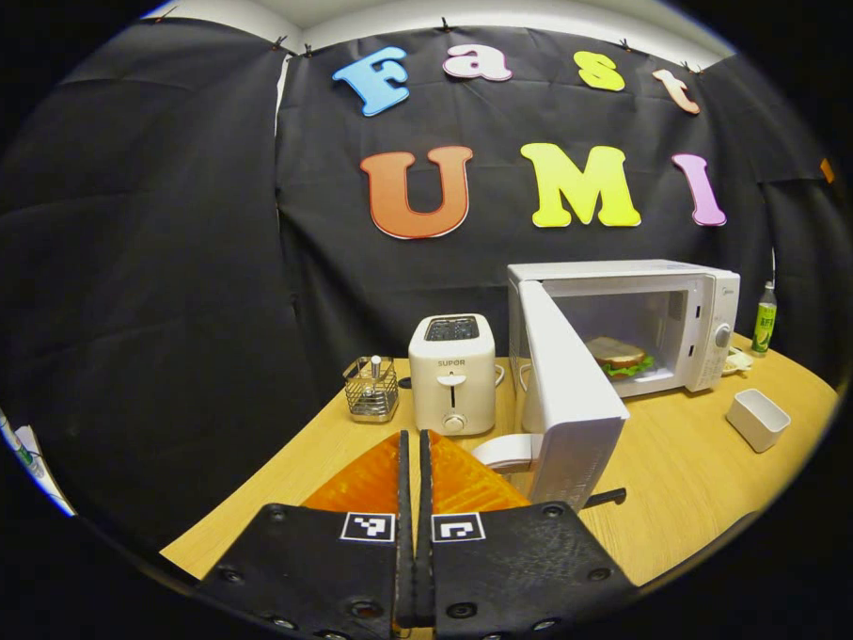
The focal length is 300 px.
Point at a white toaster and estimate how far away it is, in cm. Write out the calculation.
Position in the image: (452, 382)
Edge pixels: (411, 378), (494, 372)
Span in pixels = √((494 − 411)² + (378 − 372)²) = 83 px
Actual span ≈ 11.1 cm
Depth = focal length × actual span ÷ span in pixels = 300 × 11.1 ÷ 83 = 40.1 cm
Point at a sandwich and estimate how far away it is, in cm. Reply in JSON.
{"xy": [624, 359], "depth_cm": 38.8}
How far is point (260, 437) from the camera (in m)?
0.670
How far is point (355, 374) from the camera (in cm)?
46.4
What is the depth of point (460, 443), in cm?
38.2
